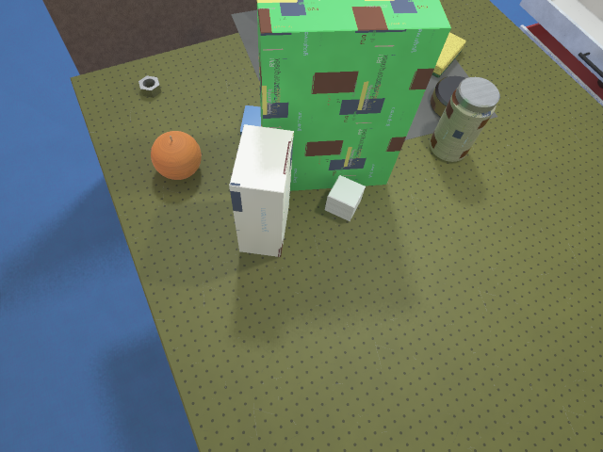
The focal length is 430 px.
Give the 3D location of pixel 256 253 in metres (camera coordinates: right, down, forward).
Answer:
(-0.064, 0.040, 0.611)

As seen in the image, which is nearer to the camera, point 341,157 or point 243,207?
point 243,207

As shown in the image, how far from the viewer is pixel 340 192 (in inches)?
24.43

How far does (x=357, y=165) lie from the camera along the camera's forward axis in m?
0.627

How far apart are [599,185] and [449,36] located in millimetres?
385

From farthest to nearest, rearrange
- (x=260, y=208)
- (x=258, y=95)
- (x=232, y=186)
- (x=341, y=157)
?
(x=258, y=95)
(x=341, y=157)
(x=260, y=208)
(x=232, y=186)

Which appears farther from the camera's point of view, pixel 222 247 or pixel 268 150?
pixel 222 247

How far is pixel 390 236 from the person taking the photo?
0.639 meters

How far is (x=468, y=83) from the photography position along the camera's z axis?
0.619m

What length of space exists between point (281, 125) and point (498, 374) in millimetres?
422

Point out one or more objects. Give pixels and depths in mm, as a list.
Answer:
- box [346,81]: 481 mm
- nut [152,84]: 751 mm
- jar [464,119]: 624 mm

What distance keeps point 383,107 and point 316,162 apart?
12.8 centimetres

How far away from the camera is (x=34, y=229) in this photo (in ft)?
4.406

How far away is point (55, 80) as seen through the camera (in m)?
1.646

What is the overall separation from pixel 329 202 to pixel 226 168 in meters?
0.177

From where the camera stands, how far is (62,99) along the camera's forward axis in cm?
160.3

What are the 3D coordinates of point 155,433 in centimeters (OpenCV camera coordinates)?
(-37.1, 53.0, 109.2)

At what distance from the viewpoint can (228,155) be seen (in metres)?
0.692
